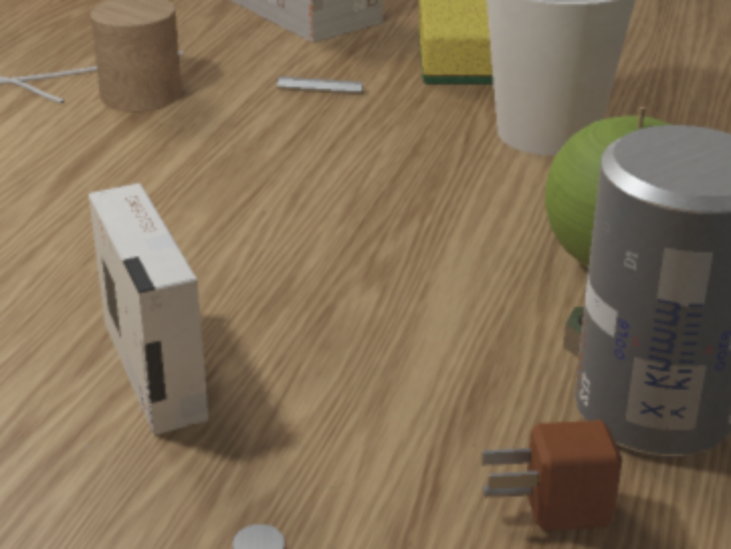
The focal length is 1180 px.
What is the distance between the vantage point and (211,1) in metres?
0.95

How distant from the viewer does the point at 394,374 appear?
0.54m

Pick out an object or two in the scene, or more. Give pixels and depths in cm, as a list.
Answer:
- cup (556,43): 67.0 cm
- cylinder (136,53): 74.8 cm

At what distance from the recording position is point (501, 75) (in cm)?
70.6

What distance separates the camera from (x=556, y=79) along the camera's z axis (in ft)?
2.25

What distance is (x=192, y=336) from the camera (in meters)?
0.48

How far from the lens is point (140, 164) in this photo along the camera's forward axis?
0.71 meters

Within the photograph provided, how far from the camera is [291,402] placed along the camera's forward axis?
52.2 cm

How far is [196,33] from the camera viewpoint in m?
0.89

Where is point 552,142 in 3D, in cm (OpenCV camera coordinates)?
(11.2, -7.9, 71.4)

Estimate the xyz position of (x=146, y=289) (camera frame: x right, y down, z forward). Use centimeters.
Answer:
(-8.6, 0.6, 46.4)
